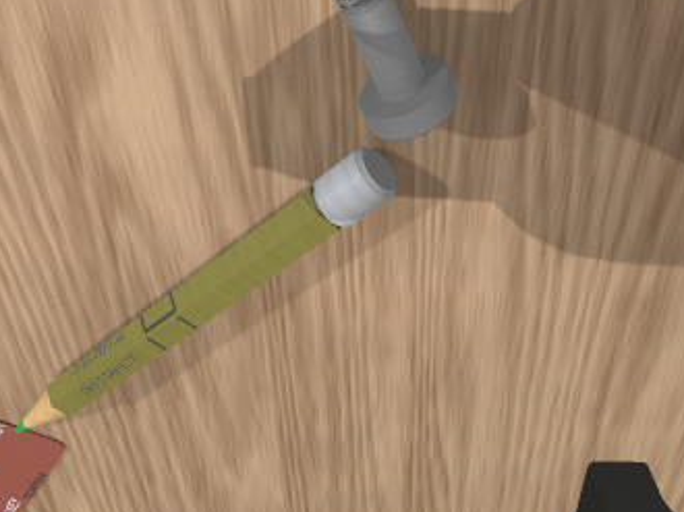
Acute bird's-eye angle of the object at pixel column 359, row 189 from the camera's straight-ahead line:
43 degrees
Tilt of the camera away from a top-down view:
45 degrees
